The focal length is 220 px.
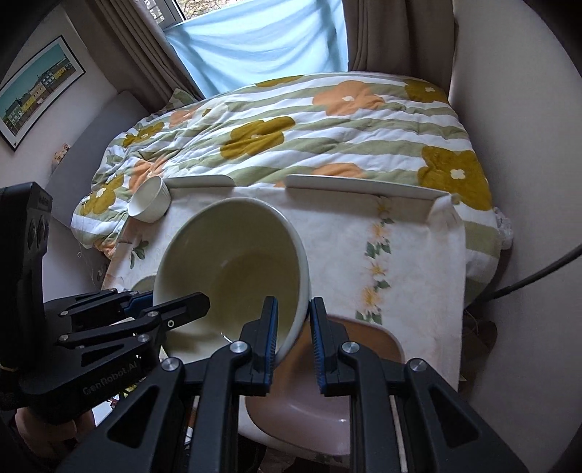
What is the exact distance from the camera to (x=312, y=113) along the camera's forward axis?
718 mm

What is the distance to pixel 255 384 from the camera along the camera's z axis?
63 millimetres

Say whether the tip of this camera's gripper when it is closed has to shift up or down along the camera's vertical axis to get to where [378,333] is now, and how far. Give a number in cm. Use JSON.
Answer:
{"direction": "down", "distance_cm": 4.3}

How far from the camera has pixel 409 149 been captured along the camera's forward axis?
55.1 centimetres

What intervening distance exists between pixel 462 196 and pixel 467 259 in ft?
0.55

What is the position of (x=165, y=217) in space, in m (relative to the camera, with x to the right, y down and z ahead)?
(-0.270, -0.065, 0.421)

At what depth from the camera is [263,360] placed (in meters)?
0.07

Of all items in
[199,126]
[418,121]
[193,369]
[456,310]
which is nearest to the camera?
[193,369]

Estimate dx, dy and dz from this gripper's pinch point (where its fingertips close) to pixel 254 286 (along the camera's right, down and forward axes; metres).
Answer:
(-0.029, -0.008, 0.032)

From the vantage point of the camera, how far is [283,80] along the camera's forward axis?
0.88 metres

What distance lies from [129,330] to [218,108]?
1093mm

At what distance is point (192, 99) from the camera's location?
120.7 cm

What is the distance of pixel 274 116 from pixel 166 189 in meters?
0.56

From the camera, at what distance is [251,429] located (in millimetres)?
217

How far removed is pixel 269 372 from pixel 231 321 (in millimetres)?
103

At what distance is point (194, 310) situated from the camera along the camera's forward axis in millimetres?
130

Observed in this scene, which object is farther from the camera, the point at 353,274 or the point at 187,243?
the point at 353,274

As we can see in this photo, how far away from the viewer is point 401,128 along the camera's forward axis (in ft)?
1.95

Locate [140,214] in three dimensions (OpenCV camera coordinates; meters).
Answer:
(-0.304, -0.065, 0.373)

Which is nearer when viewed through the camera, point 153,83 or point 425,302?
point 425,302

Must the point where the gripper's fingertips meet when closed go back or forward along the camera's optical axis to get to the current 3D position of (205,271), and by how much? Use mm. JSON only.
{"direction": "forward", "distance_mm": 28}

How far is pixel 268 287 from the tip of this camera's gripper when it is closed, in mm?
35

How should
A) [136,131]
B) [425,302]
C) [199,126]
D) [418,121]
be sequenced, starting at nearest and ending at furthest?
[425,302]
[418,121]
[199,126]
[136,131]

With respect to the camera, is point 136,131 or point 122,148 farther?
point 136,131

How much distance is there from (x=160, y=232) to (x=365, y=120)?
70.2 cm

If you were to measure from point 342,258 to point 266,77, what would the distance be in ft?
4.50

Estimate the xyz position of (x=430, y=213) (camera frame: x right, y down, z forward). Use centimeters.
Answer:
(19.2, -4.6, 26.2)
